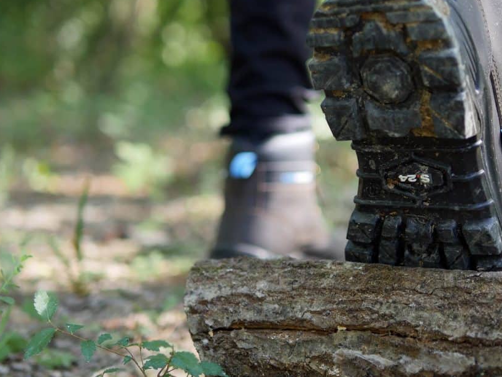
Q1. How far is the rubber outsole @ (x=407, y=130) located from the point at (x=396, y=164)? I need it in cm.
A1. 4.5 centimetres

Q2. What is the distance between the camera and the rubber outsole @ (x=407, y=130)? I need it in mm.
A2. 861 millimetres

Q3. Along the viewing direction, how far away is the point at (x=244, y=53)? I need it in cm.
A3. 123.1 centimetres

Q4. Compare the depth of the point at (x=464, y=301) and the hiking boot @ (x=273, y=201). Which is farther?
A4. the hiking boot @ (x=273, y=201)

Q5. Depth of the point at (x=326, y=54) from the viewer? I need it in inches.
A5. 34.0 inches

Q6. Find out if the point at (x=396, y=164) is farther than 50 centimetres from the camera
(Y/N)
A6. Y

